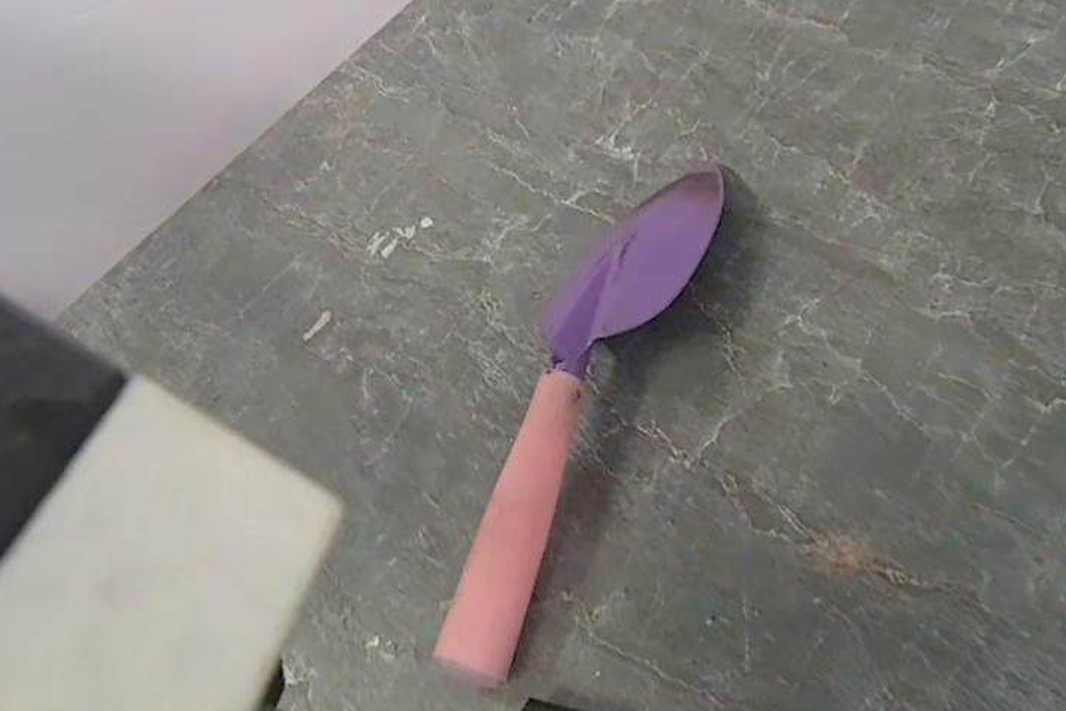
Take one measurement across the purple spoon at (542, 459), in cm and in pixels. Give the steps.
Physical span ≈ 18.8 cm
Edge pixels: (446, 665), (673, 181)
Apparent span = √((673 - 446)² + (665 - 181)²) = 535 px
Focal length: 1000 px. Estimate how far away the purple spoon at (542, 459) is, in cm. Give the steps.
Depth = focal length · physical span / apparent span = 1000 · 18.8 / 535 = 35.1 cm
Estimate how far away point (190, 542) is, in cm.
7.6
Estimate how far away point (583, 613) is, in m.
0.33
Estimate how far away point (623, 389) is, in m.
0.37
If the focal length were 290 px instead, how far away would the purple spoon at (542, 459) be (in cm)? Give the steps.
Depth = focal length · physical span / apparent span = 290 · 18.8 / 535 = 10.2 cm
